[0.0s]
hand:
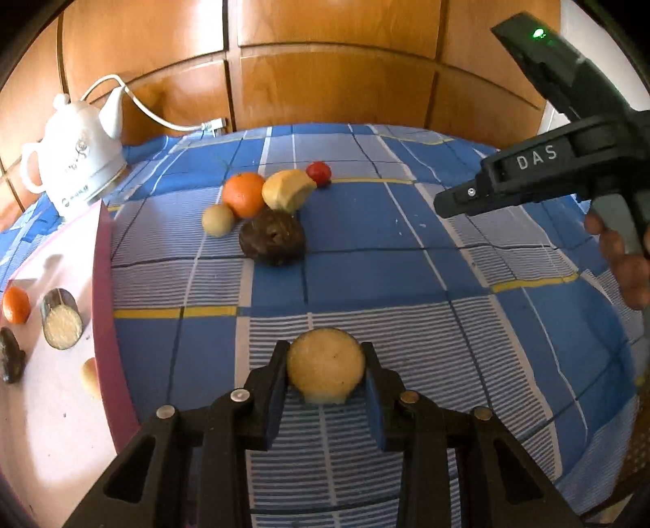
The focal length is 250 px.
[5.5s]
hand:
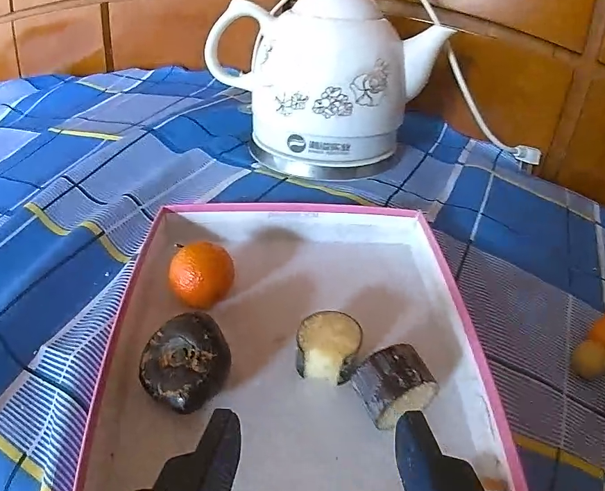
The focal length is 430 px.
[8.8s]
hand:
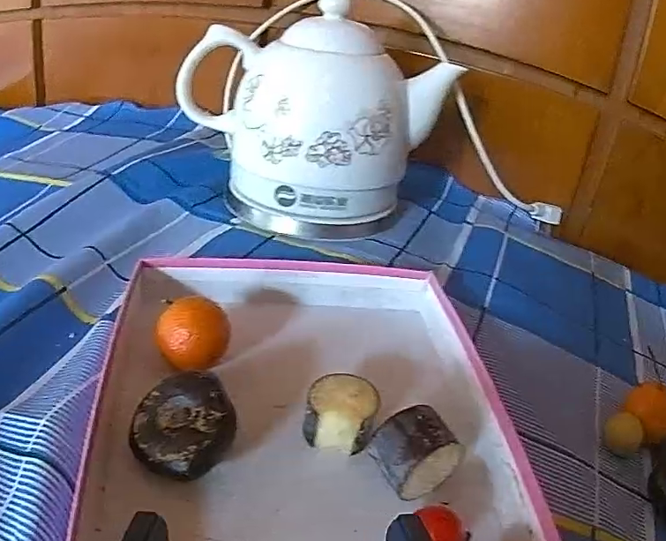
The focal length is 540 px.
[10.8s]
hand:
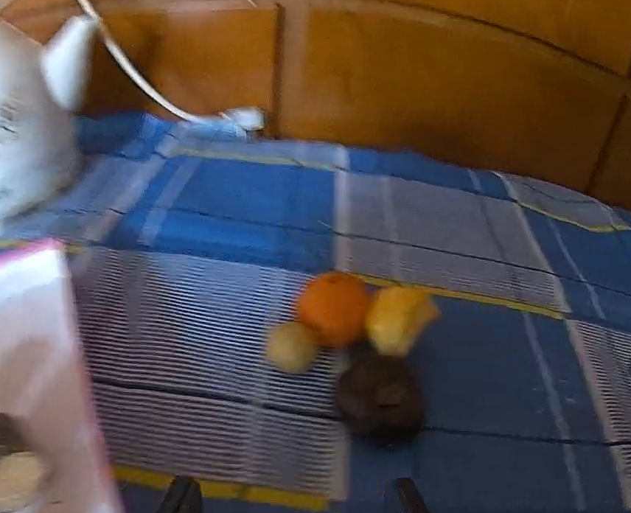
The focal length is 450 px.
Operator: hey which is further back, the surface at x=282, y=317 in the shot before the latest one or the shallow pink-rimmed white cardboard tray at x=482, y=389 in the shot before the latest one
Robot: Of the surface at x=282, y=317 in the shot before the latest one and the shallow pink-rimmed white cardboard tray at x=482, y=389 in the shot before the latest one, the one farther from the camera is the surface at x=282, y=317 in the shot before the latest one.
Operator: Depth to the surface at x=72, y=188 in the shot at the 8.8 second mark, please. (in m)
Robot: The camera sees the surface at x=72, y=188 in the shot at the 8.8 second mark at a depth of 0.424 m.
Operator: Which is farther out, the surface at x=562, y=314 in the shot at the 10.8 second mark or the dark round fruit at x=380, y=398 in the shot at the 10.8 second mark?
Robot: Comparing the dark round fruit at x=380, y=398 in the shot at the 10.8 second mark and the surface at x=562, y=314 in the shot at the 10.8 second mark, the more distant object is the surface at x=562, y=314 in the shot at the 10.8 second mark.
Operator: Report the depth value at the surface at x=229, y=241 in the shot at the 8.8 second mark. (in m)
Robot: The image puts the surface at x=229, y=241 in the shot at the 8.8 second mark at a depth of 0.408 m.
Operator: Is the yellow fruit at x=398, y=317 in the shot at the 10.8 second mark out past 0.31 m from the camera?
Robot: no
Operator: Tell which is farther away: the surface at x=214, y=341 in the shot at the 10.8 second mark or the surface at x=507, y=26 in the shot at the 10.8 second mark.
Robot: As for the surface at x=214, y=341 in the shot at the 10.8 second mark and the surface at x=507, y=26 in the shot at the 10.8 second mark, the farther away is the surface at x=507, y=26 in the shot at the 10.8 second mark.
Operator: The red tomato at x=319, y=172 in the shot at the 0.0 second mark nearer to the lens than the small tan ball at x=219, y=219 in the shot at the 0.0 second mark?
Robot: no
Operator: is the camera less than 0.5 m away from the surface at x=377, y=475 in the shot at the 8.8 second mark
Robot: yes
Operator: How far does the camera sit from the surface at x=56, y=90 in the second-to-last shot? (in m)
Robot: Measured from the camera, the surface at x=56, y=90 in the second-to-last shot is 0.724 m away.
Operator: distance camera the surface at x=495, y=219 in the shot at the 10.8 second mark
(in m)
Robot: From the lens, the surface at x=495, y=219 in the shot at the 10.8 second mark is about 0.391 m away.
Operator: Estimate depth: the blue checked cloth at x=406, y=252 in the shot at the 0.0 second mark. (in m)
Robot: From the lens, the blue checked cloth at x=406, y=252 in the shot at the 0.0 second mark is about 0.181 m away.
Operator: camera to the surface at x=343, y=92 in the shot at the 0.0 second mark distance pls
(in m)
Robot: Relative to the camera, the surface at x=343, y=92 in the shot at the 0.0 second mark sits at a depth of 0.356 m.
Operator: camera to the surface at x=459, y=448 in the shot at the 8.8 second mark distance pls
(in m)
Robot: The depth of the surface at x=459, y=448 in the shot at the 8.8 second mark is 0.224 m.
